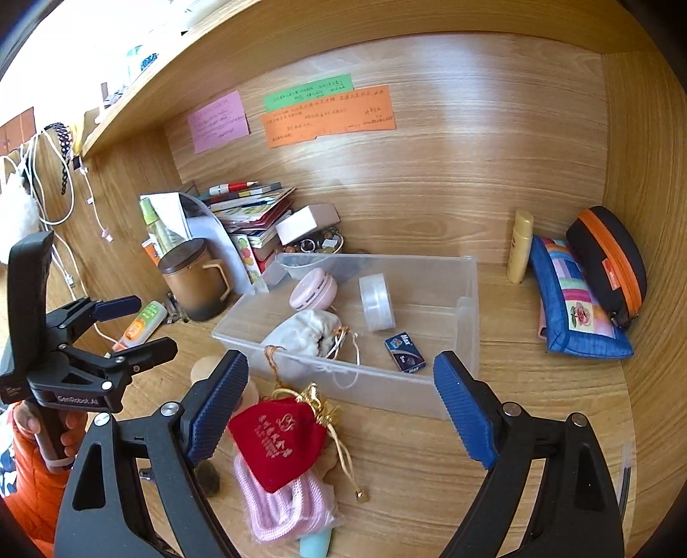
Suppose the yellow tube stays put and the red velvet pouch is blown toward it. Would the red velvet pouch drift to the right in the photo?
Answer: yes
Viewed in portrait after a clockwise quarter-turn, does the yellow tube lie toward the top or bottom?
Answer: bottom
